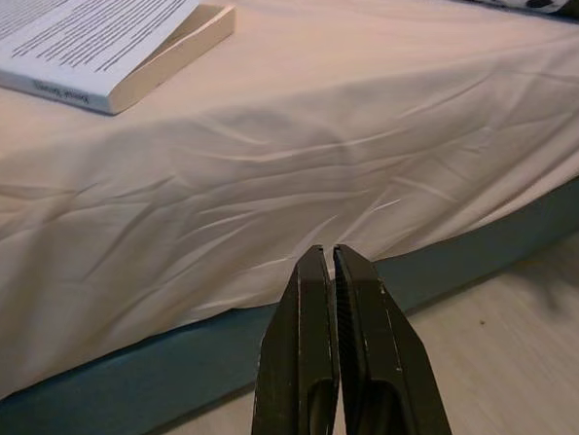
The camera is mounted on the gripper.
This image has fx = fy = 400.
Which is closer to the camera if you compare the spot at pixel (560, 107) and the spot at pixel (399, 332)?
the spot at pixel (399, 332)
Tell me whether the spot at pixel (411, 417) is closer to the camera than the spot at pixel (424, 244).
yes
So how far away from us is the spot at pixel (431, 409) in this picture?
~0.064 meters
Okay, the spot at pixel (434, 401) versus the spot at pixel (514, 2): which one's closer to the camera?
the spot at pixel (434, 401)
